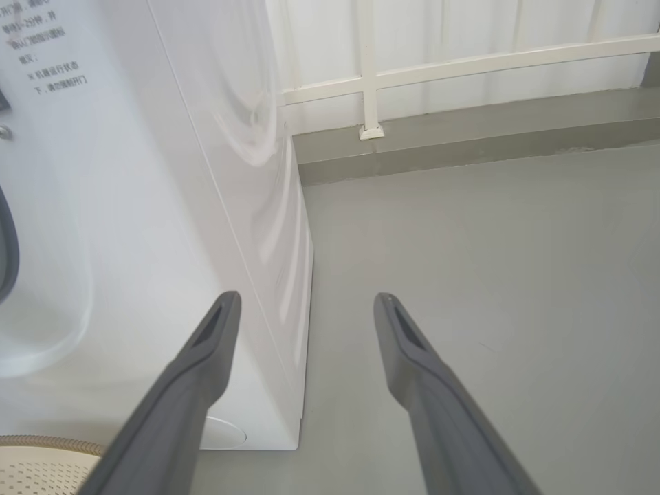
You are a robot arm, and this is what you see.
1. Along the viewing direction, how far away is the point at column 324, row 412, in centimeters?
Looks like 46.2cm.
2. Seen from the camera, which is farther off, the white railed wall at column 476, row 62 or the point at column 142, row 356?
My answer is the white railed wall at column 476, row 62.
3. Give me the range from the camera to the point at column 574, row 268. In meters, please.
0.592m, roughly.
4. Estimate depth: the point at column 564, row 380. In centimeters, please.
45.0cm from the camera.
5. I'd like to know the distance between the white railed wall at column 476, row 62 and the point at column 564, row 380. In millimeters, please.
About 748mm.
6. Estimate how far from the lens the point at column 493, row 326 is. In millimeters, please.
Roughly 528mm from the viewpoint.
